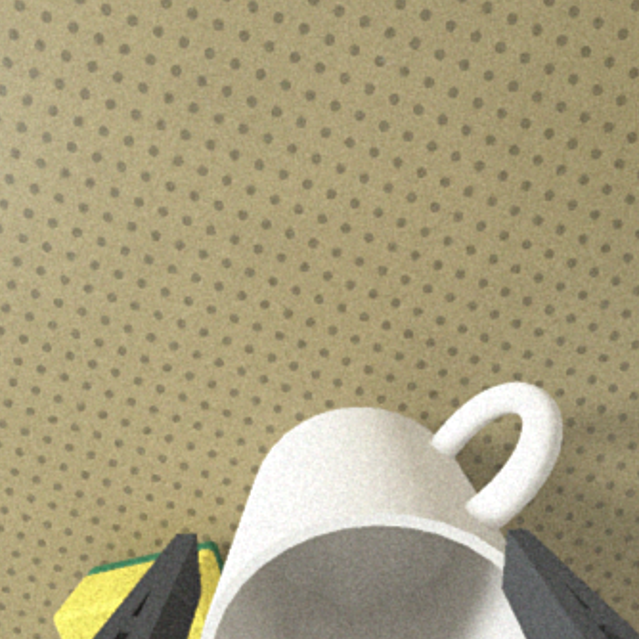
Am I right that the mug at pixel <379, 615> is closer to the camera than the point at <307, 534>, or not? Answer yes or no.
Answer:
No
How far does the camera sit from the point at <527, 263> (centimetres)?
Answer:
20.1 cm
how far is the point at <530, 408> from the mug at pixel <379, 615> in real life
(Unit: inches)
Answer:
4.7 in
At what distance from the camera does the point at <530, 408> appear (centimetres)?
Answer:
14.3 cm
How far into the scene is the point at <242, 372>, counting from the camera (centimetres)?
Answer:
20.8 cm
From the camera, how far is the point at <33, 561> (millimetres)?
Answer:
219 mm
